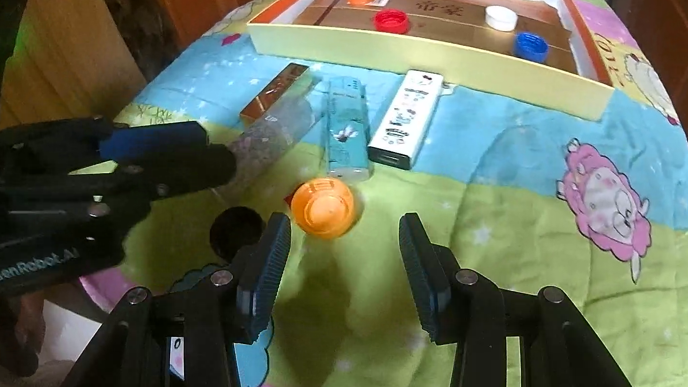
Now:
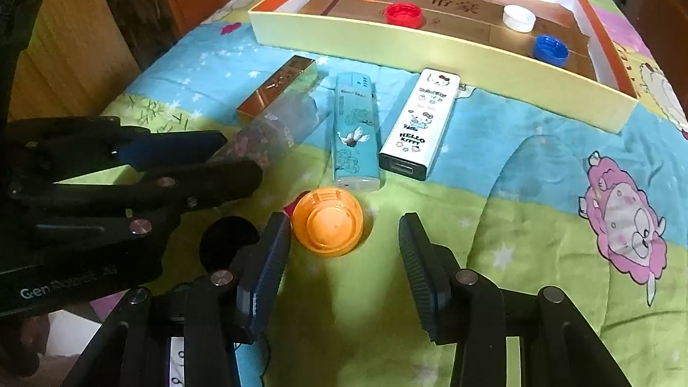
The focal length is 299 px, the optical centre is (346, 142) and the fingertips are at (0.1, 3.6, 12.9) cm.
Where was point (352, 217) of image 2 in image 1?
[344, 203]
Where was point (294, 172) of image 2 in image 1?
[293, 167]
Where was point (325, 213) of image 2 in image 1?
[321, 201]
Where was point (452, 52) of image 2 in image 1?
[435, 53]
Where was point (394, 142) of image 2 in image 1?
[381, 136]
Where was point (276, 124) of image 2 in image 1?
[276, 125]
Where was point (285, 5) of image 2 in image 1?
[281, 16]
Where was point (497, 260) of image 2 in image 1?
[477, 238]
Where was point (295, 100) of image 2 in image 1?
[292, 103]
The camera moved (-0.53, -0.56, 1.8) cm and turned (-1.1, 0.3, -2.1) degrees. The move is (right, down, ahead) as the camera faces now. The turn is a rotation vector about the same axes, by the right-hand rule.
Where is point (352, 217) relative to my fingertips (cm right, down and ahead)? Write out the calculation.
Same point in image 1: (344, 203)
Lens distortion: small
With the camera's turn undone = (344, 203) rotated by (1.1, -0.3, 2.1) degrees = (340, 197)
Disparity in y = 197 - 217 = -20 px
Pixels from centre = 197 - 142 = 55 px
Depth = (focal length * move down - pixels from centre * move ahead) / disparity = (299 * (-0.56) - 55 * 1.8) / (-20) = (-167.44 - 99) / (-20) = -266.44 / (-20) = 13.3 cm
Right of the camera = (x - centre x) * depth / focal length = (352 - 346) * 13.3 / 299 = 0.3 cm
Down from the camera = (y - centre y) * depth / focal length = (217 - 142) * 13.3 / 299 = 3.3 cm
Offset = (right, down, depth) - fingertips = (0.3, 3.3, 13.3) - (0.1, 3.6, 12.9) = (0.2, -0.3, 0.4) cm
Between the fingers? yes
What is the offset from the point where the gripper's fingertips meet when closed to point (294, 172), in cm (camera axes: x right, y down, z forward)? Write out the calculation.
Same point in image 1: (293, 167)
Lens distortion: small
With the camera's turn undone = (293, 167) rotated by (1.1, -0.3, 2.1) degrees = (291, 159)
Disparity in y = 159 - 172 = -13 px
Pixels from centre = 159 - 142 = 17 px
Depth = (focal length * move down - pixels from centre * move ahead) / disparity = (299 * (-0.56) - 17 * 1.8) / (-13) = (-167.44 - 30.6) / (-13) = -198.04 / (-13) = 15.2 cm
Right of the camera = (x - centre x) * depth / focal length = (294 - 346) * 15.2 / 299 = -2.6 cm
Down from the camera = (y - centre y) * depth / focal length = (172 - 142) * 15.2 / 299 = 1.5 cm
Offset = (right, down, depth) - fingertips = (-2.6, 1.5, 15.2) - (0.1, 3.6, 12.9) = (-2.7, -2.1, 2.3) cm
Between the fingers? no
